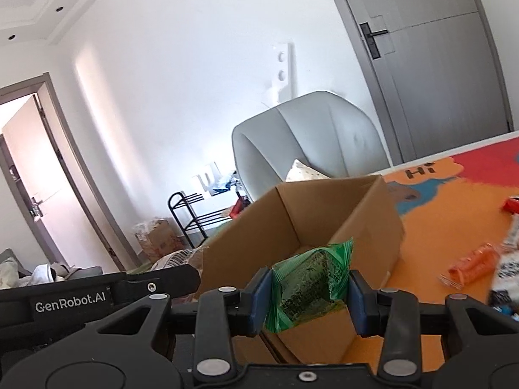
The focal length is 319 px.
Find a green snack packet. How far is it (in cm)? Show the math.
Pixel: (309, 284)
Opposite edges: (297, 255), (320, 316)
Apparent span = √((320 − 297)² + (316 − 255)²) = 65 px
Real span ≈ 2.8 cm
Distance = focal length × real span / apparent span = 319 × 2.8 / 65 = 13.7 cm
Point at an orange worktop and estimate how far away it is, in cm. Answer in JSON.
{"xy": [434, 242], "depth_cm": 35.3}
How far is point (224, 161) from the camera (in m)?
2.260
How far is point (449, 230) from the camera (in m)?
0.360
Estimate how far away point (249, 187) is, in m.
0.900
